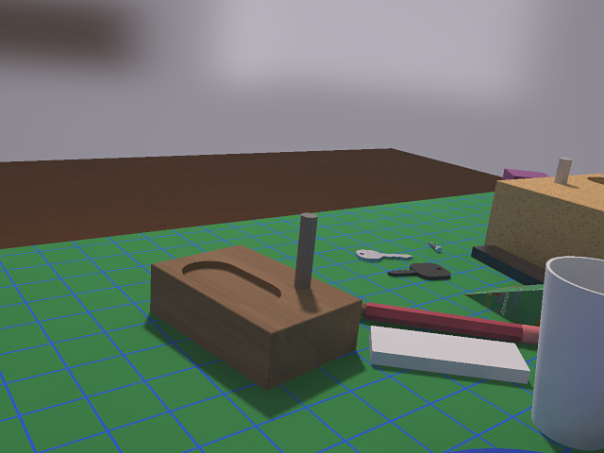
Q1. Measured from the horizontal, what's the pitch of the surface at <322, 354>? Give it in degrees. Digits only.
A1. 90

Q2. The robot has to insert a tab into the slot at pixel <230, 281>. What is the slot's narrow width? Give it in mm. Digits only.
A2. 33

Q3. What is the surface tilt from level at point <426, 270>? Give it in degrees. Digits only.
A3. 1

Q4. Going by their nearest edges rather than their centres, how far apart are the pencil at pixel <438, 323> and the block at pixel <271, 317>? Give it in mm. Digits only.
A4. 25

